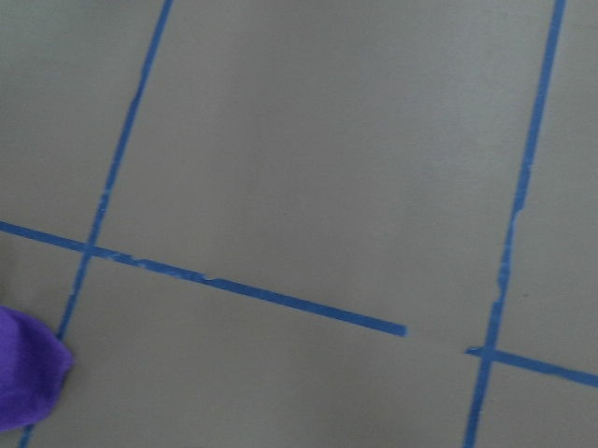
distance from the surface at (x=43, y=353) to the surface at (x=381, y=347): 0.33 m
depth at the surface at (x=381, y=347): 0.39 m
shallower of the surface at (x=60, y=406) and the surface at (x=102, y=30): the surface at (x=60, y=406)
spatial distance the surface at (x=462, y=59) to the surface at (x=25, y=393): 0.54 m
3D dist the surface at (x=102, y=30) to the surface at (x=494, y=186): 0.45 m
